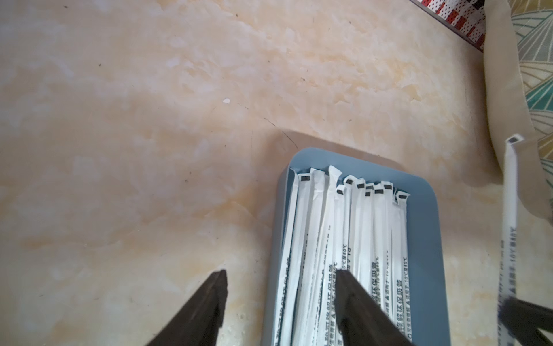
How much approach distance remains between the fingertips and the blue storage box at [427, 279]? 8.1 cm
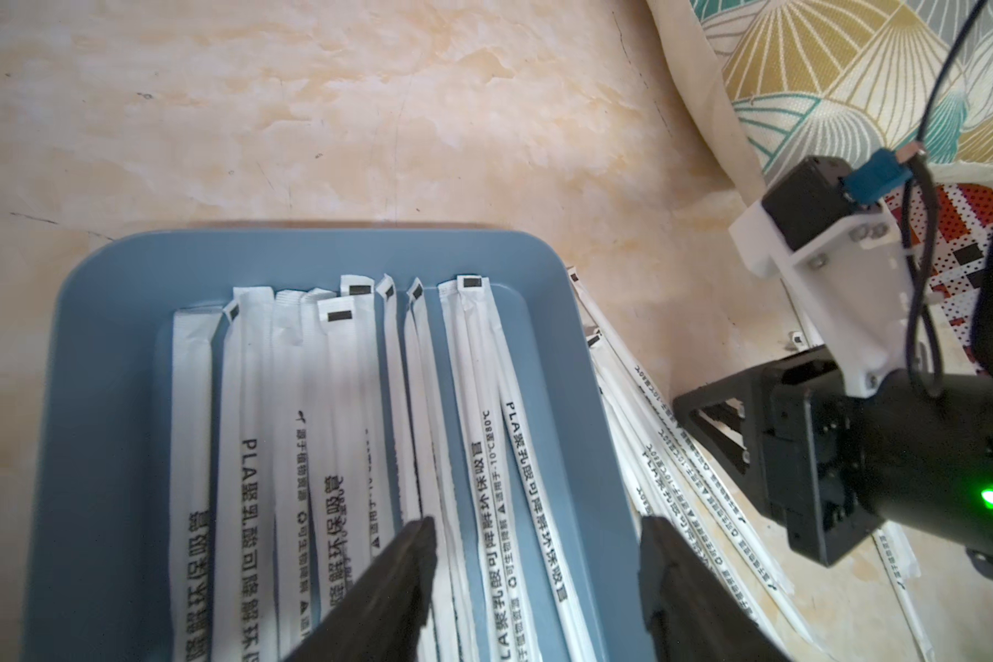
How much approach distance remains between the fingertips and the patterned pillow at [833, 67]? 19.1 cm
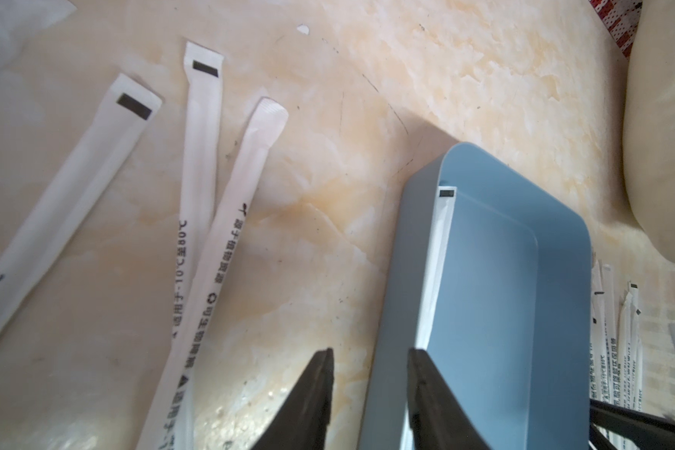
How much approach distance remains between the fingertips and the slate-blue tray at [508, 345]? 8.3 cm
